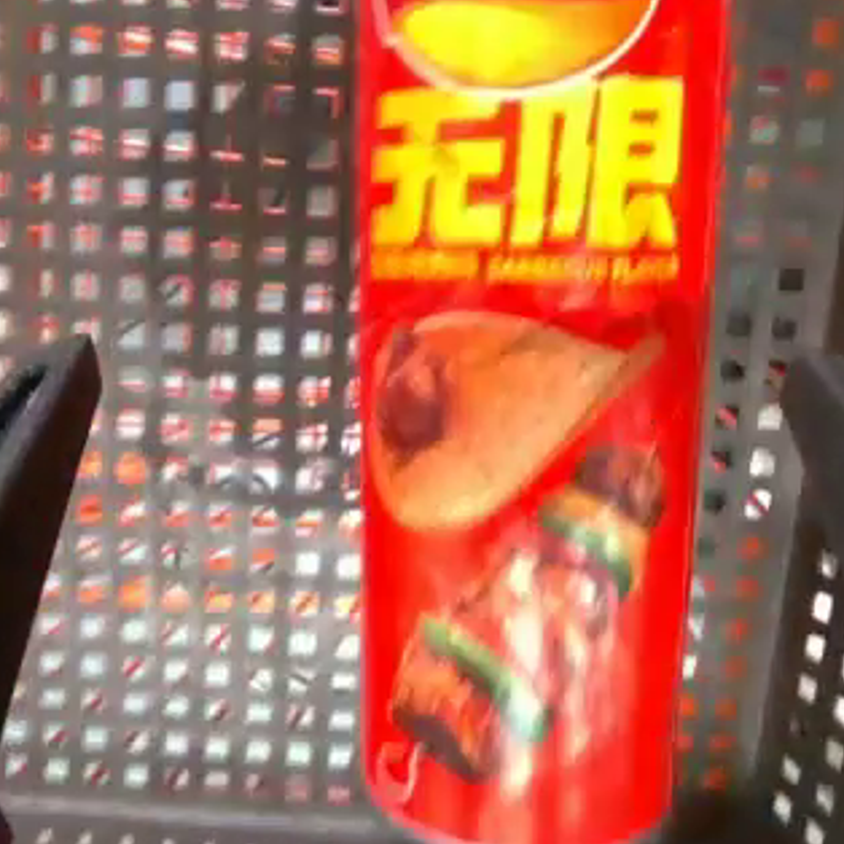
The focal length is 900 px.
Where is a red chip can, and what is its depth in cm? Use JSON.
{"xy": [541, 57], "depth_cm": 13.5}
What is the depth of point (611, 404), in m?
0.14
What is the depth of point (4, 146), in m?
0.20
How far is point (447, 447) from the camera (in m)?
0.15
